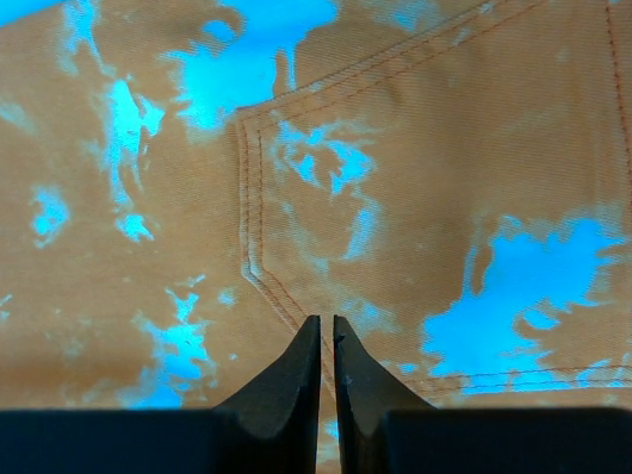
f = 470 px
Which side of the back pocket near (456, 194) is its near side to the gripper, left or right, as the camera sees it?
Answer:
left
Would tapping the cloth near (456, 164) from the right move it closer to the middle of the image?
Answer:
yes
